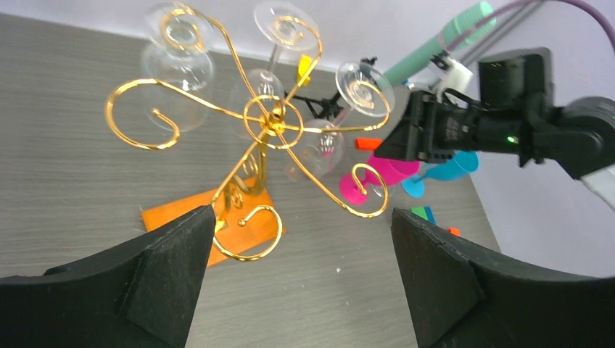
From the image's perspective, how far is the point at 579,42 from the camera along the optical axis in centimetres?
70.9

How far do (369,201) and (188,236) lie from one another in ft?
2.050

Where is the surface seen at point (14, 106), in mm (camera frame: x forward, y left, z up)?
(489, 462, 108)

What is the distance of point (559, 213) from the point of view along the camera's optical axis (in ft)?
2.454

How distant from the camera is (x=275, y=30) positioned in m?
0.306

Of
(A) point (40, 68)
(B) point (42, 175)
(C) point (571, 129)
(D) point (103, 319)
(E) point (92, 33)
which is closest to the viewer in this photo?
(D) point (103, 319)

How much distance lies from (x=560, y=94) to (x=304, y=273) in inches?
29.02

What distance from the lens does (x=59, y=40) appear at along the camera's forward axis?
1.855 feet

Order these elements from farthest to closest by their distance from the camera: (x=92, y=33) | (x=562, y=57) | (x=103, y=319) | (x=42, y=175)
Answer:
(x=562, y=57)
(x=92, y=33)
(x=42, y=175)
(x=103, y=319)

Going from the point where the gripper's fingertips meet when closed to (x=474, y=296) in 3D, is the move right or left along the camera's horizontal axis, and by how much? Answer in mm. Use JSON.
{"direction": "right", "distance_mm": 44}

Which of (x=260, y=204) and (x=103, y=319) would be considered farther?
(x=260, y=204)

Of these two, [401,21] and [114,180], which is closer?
[114,180]

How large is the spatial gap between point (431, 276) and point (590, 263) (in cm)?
85.8

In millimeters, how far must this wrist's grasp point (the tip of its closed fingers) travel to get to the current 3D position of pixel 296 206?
480

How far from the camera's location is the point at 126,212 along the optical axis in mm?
492

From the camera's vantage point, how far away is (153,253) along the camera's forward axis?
91 mm

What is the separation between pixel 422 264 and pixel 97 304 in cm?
9.5

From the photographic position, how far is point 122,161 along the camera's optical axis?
523mm

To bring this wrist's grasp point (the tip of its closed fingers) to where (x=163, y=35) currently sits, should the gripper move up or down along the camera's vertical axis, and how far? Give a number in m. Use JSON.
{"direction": "up", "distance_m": 0.132}

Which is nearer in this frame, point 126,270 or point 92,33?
point 126,270

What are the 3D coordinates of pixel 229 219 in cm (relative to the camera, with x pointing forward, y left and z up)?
(53.7, 13.4, -7.6)

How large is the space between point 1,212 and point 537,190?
1.070m

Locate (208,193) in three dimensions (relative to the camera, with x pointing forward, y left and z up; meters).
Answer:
(0.542, 0.171, -0.032)

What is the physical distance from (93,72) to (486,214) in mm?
996

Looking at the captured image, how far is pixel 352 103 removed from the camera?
0.304m

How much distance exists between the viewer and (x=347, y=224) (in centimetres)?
66.2

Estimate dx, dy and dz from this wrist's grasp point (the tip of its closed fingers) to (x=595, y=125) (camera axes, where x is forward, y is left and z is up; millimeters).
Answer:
(159, -289, 67)
